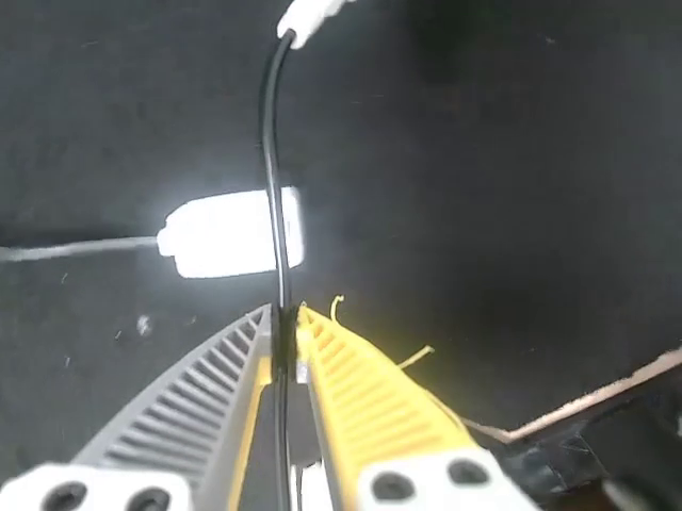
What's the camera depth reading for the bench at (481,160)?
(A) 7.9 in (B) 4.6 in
(A) 7.9 in
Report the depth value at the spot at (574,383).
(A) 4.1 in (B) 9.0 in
(B) 9.0 in
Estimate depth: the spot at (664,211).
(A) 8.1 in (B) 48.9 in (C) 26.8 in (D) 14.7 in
(A) 8.1 in
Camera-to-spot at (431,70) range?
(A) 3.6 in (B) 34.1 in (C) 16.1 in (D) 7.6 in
(D) 7.6 in
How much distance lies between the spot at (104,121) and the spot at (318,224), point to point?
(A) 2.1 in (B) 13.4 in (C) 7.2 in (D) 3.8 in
(D) 3.8 in
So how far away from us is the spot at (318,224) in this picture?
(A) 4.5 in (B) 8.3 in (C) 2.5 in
(B) 8.3 in
